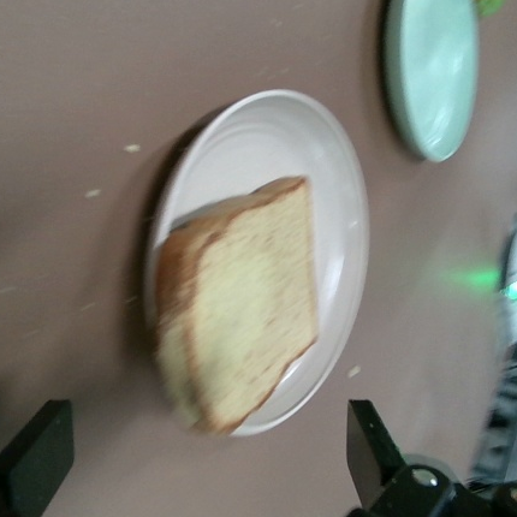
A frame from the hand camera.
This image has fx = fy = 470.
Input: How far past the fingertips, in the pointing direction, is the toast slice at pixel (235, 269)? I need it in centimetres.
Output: 6.7 cm along the approach axis.
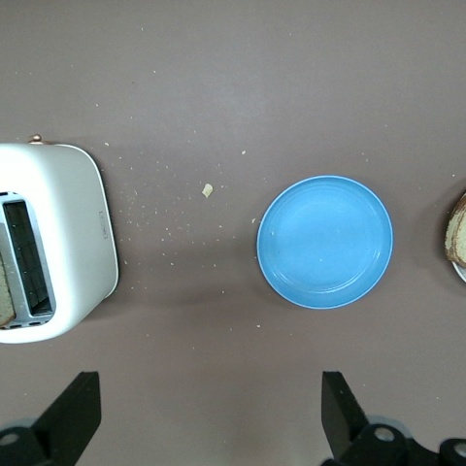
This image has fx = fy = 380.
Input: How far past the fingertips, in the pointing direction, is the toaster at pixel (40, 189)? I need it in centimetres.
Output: 23.7 cm along the approach axis.
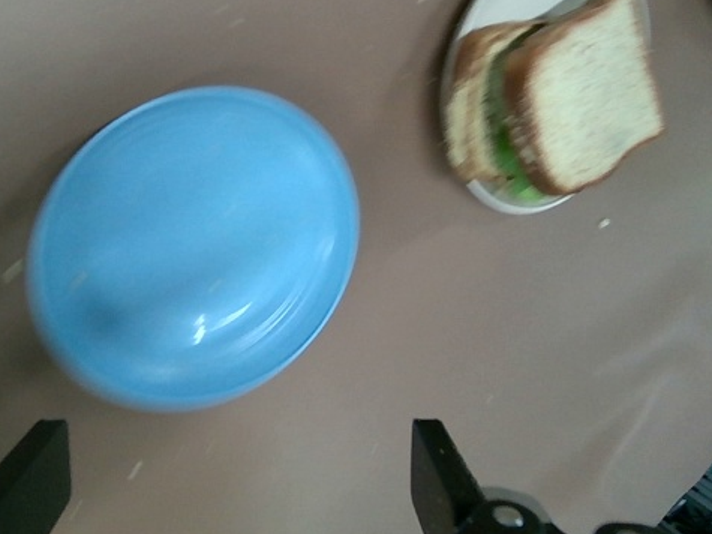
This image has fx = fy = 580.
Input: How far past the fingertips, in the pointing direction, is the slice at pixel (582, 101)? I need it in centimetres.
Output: 21.5 cm along the approach axis.
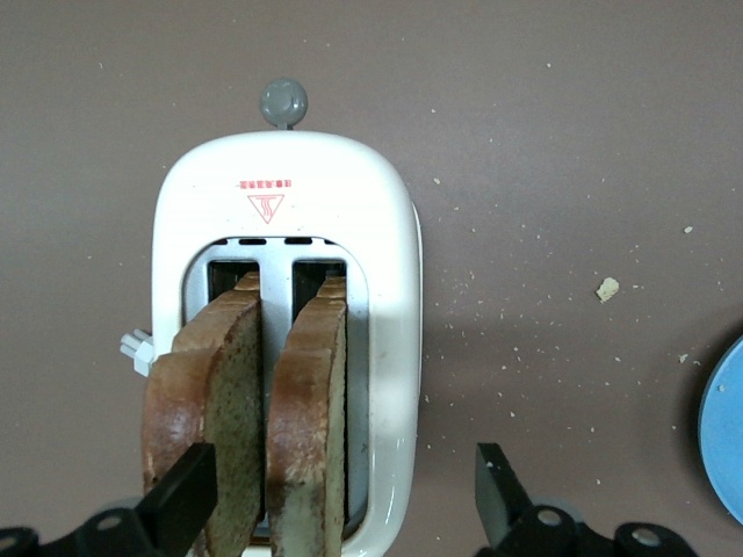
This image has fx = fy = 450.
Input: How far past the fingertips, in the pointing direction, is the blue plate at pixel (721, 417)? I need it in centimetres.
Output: 17.5 cm along the approach axis.
